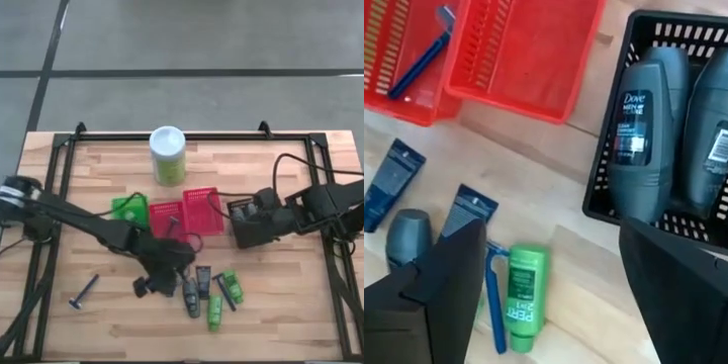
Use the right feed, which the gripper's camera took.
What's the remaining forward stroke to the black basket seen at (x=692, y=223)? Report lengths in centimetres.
13.9 cm.
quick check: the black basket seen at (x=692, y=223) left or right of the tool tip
Right.
